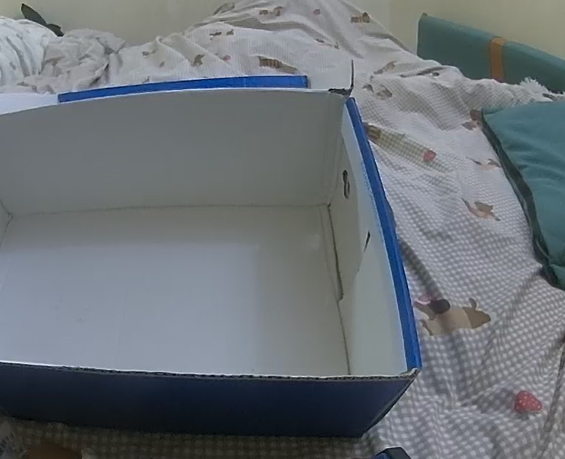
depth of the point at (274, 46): 121.0 centimetres
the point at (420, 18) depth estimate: 159.7 centimetres
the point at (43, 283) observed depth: 35.0 centimetres
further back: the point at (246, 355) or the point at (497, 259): The point at (497, 259)
